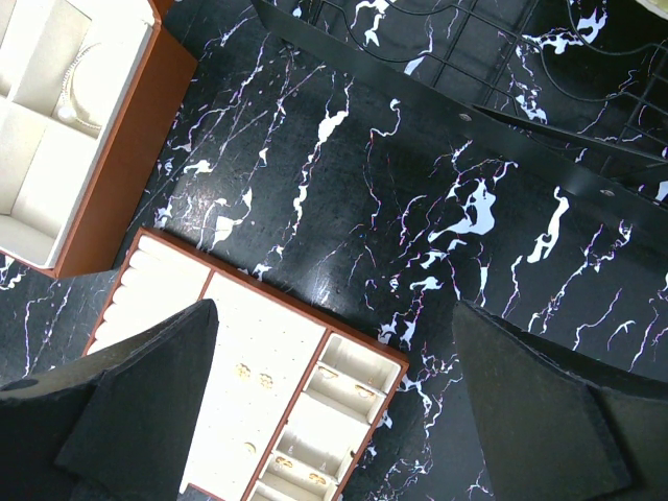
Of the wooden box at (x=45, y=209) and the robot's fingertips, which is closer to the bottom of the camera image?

the robot's fingertips

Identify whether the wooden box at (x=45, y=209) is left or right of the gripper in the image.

left

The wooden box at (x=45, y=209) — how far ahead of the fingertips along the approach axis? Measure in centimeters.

about 14.4 cm

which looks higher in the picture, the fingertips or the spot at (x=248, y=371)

the fingertips

